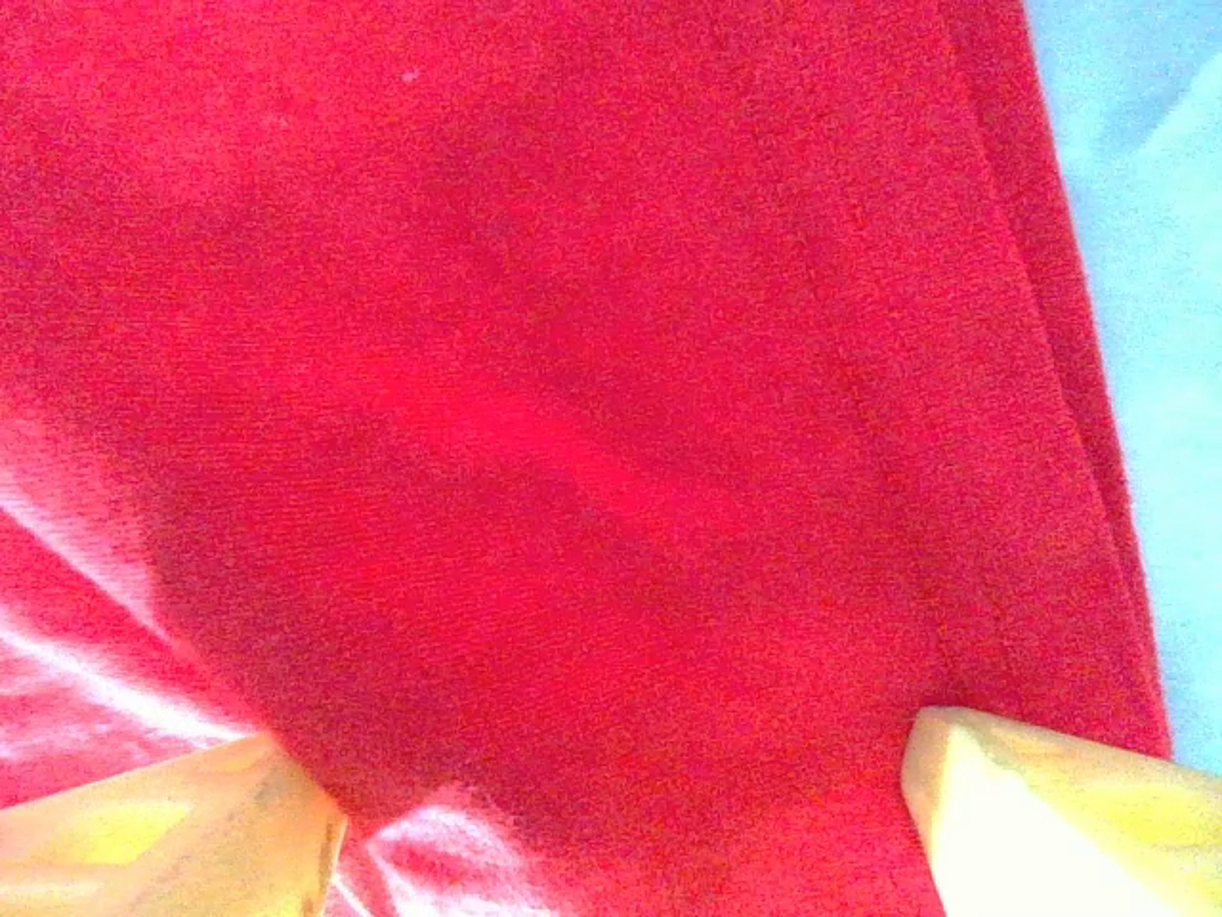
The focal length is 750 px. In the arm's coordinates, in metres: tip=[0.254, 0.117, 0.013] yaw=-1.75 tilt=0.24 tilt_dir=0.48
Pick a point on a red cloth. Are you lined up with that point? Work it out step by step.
Red cloth: at (573, 383)
Where the gripper would land: (630, 751)
Error right in the image ≈ -0.004 m
Error up in the image ≈ 0.047 m
Image right, in the arm's axes = (cos(yaw), sin(yaw)) = (cos(-1.75), sin(-1.75)) = (-0.178, -0.984)
Image up, in the arm's axes = (-sin(yaw), cos(yaw)) = (0.984, -0.178)
Move = error right × image right + error up × image up = -0.004 × (-0.178, -0.984) + 0.047 × (0.984, -0.178) = (0.047, -0.004) m
New position = tip + move = (0.254, 0.117) + (0.047, -0.004) = (0.301, 0.113) m
Distance to move = √(0.047² + (-0.004)²) = 0.047 m
Lined up (within 0.02 m)? 0.047 ≥ 0.02, so no
